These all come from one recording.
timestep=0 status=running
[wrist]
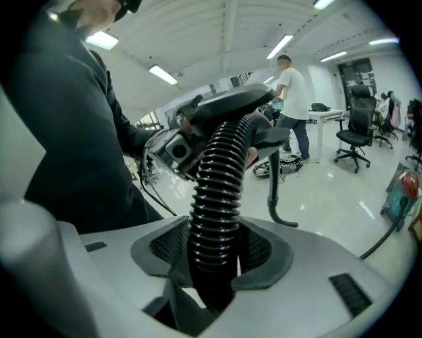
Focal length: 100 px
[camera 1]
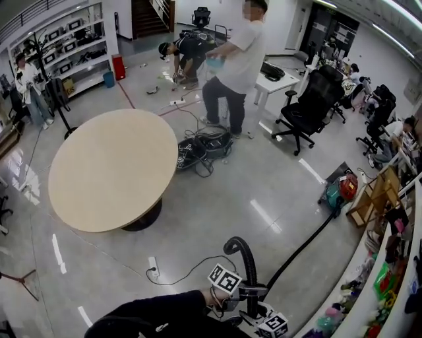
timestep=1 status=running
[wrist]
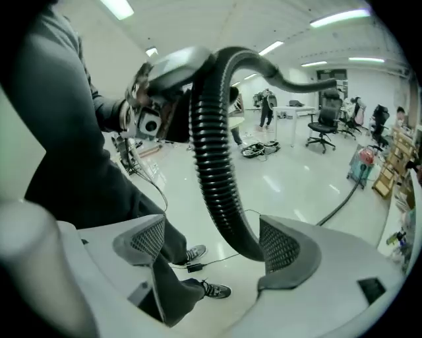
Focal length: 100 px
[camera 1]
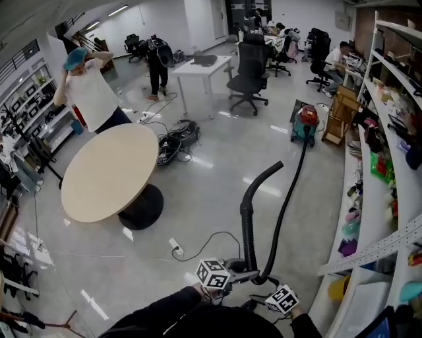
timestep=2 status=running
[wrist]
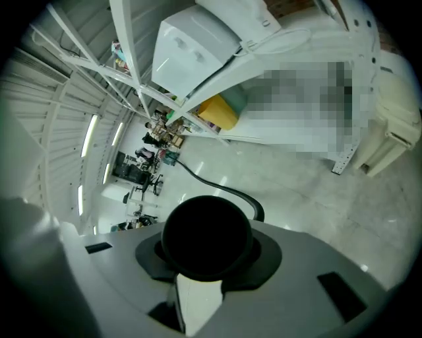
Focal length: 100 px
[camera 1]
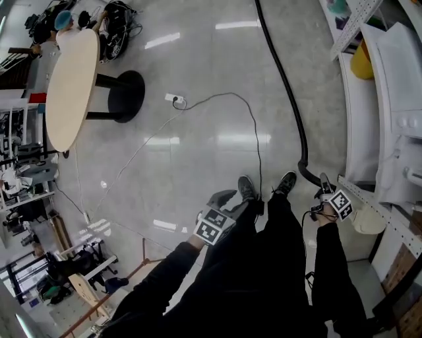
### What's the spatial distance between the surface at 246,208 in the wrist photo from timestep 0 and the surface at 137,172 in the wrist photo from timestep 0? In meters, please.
The distance is about 2.88 m.

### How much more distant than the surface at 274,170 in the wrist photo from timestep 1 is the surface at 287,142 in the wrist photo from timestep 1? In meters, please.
by 0.57 m

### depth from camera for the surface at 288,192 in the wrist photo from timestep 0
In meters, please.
It's about 1.03 m away.

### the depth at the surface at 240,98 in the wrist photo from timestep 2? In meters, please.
Around 0.73 m.

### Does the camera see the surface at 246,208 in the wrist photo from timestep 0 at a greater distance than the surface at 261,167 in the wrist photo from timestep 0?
No.

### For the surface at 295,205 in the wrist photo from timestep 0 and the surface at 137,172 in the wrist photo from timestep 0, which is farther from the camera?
The surface at 137,172 in the wrist photo from timestep 0 is the farther one.

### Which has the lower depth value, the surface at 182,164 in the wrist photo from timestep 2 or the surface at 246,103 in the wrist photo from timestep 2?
Should be the surface at 246,103 in the wrist photo from timestep 2.

